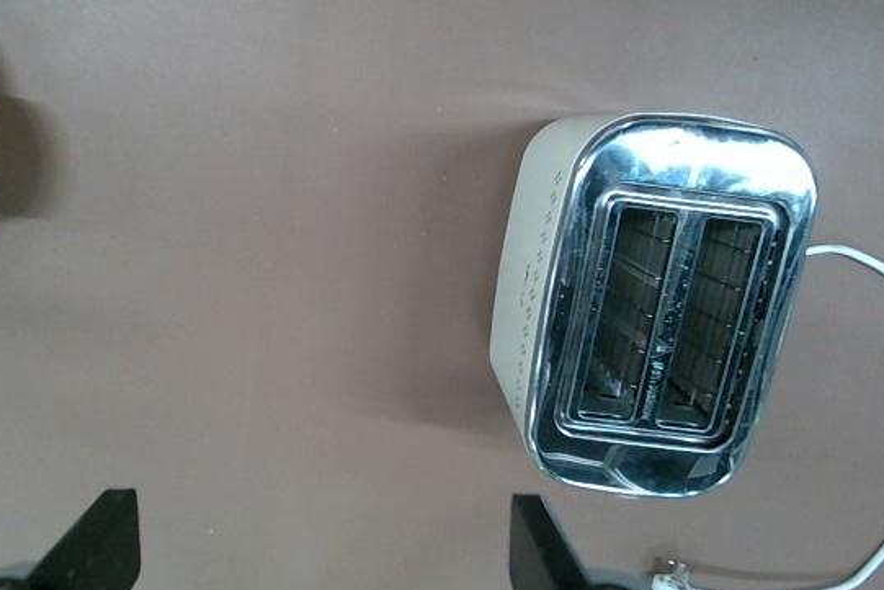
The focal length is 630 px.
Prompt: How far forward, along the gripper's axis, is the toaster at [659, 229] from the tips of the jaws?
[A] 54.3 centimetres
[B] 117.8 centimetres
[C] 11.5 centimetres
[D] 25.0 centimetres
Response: D

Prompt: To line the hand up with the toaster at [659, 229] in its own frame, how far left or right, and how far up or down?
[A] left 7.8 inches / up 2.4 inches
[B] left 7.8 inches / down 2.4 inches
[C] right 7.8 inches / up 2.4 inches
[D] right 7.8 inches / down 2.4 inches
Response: C

